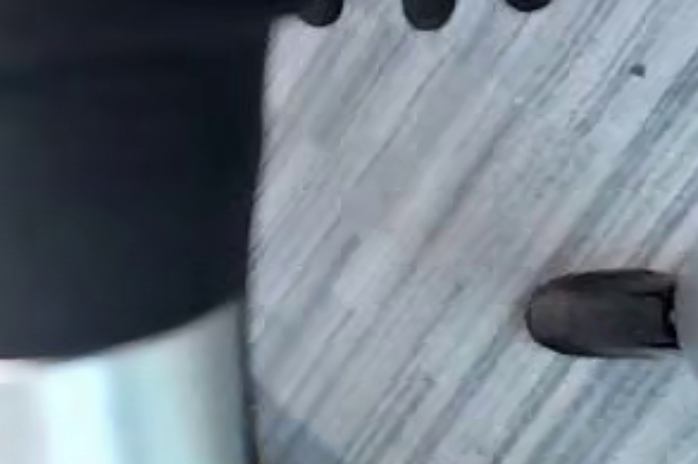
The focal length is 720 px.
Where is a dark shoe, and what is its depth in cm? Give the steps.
Location: (587, 312)
Endpoints: (601, 272), (601, 355)
Size in the image = 355 - 272 = 83 px
Actual size ≈ 6.0 cm
Distance = focal length × actual size / size in the image = 720 × 6.0 / 83 = 52.0 cm
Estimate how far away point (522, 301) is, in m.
0.566
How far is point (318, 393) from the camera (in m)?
0.632
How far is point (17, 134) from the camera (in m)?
0.051
